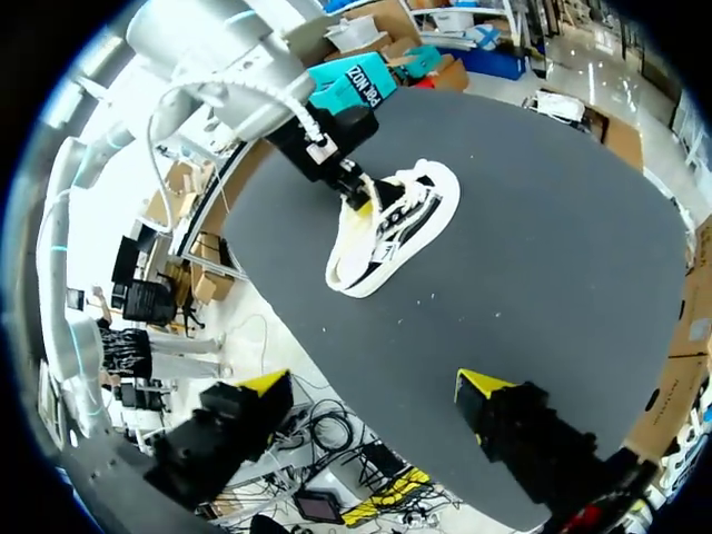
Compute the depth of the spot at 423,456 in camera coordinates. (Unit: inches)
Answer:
Estimated at 10.4 in.
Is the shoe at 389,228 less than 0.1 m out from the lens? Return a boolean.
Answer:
false
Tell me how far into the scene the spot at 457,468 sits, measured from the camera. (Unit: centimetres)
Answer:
The depth is 23.6 cm.
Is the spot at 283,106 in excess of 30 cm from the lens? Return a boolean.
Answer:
false
